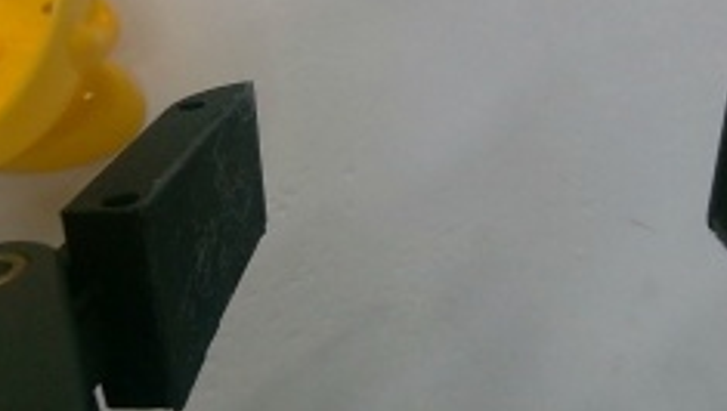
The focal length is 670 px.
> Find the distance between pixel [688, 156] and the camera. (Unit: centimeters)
17.5
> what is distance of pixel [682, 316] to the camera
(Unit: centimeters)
16.0
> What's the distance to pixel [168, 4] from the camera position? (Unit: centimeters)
20.1
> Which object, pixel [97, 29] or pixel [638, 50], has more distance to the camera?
pixel [638, 50]
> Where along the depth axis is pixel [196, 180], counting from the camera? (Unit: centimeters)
8.9
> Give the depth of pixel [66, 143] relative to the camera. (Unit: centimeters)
17.3
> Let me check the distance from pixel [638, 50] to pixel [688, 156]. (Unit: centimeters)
3.6
